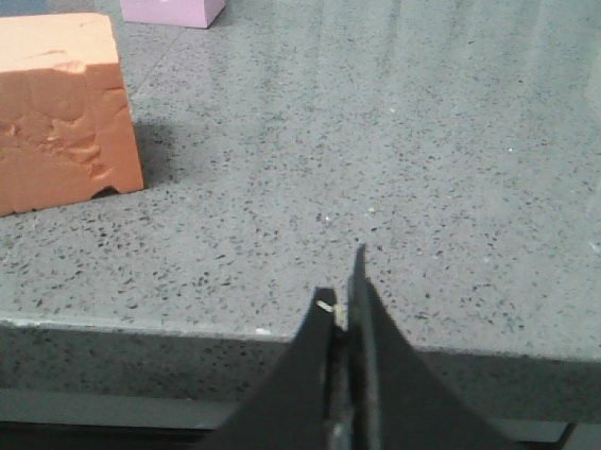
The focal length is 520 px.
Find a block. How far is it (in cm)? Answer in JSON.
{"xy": [67, 134], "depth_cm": 20.2}
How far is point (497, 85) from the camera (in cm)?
34.3
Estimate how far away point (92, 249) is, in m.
0.197
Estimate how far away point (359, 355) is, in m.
0.088
